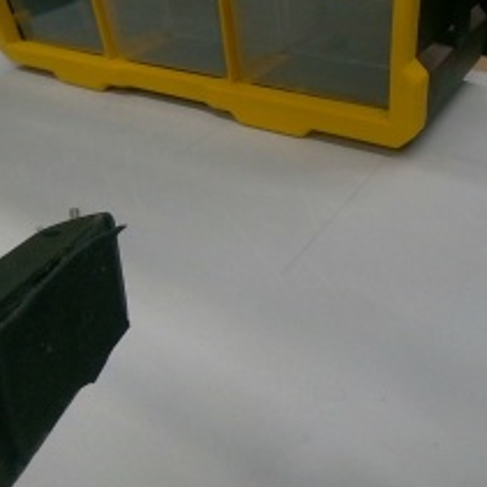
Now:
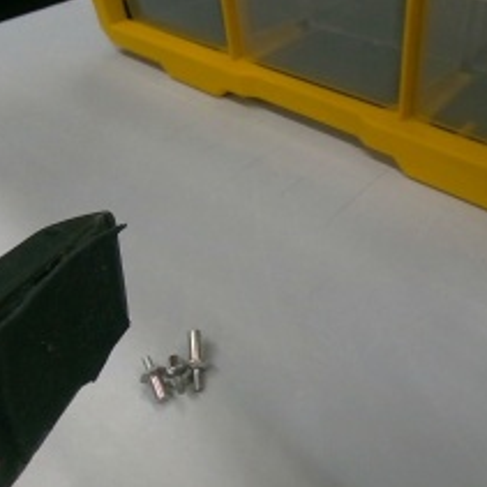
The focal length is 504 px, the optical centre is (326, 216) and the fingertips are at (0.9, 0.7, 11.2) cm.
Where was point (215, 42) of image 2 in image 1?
[95, 49]
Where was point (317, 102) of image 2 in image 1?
[173, 80]
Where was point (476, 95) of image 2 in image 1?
[289, 66]
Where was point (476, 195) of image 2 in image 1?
[287, 126]
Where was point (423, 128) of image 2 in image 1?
[248, 86]
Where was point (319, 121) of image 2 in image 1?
[177, 96]
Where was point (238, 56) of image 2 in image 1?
[114, 56]
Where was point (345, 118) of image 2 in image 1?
[193, 88]
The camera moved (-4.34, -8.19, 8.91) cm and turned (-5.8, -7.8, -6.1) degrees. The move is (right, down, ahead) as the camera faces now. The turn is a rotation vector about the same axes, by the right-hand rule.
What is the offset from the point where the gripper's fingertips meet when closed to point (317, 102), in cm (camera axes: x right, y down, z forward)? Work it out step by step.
Match in image 1: (173, 80)
Lens distortion: small
With the camera's turn undone = (173, 80) rotated by (5.8, 7.8, 6.1) degrees = (259, 16)
Shift in y = 16 - 102 = -86 px
Pixels from centre = 16 - 216 = -200 px
Depth = (focal length * move down - pixels from centre * move ahead) / shift = (504 * (-8.19) - (-200) * 8.91) / (-86) = (-4127.76 - (-1782)) / (-86) = -2345.76 / (-86) = 27.3 cm
Right of the camera = (x - centre x) * depth / focal length = (317 - 326) * 27.3 / 504 = -0.5 cm
Down from the camera = (y - centre y) * depth / focal length = (102 - 216) * 27.3 / 504 = -6.2 cm
From the fingertips = (right, down, depth) - fingertips = (-0.5, -6.2, 27.3) - (0.9, 0.7, 11.2) = (-1.4, -6.9, 16.1) cm
Between the fingers? no
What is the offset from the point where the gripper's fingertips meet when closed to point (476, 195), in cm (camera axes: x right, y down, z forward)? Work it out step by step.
Match in image 1: (287, 126)
Lens distortion: small
With the camera's turn undone = (287, 126) rotated by (5.8, 7.8, 6.1) degrees = (368, 72)
Shift in y = 72 - 195 = -123 px
Pixels from centre = 72 - 216 = -144 px
Depth = (focal length * move down - pixels from centre * move ahead) / shift = (504 * (-8.19) - (-144) * 8.91) / (-123) = (-4127.76 - (-1283.04)) / (-123) = -2844.72 / (-123) = 23.1 cm
Right of the camera = (x - centre x) * depth / focal length = (476 - 326) * 23.1 / 504 = 6.9 cm
Down from the camera = (y - centre y) * depth / focal length = (195 - 216) * 23.1 / 504 = -1.0 cm
From the fingertips = (right, down, depth) - fingertips = (6.9, -1.0, 23.1) - (0.9, 0.7, 11.2) = (6.0, -1.7, 11.9) cm
Between the fingers? no
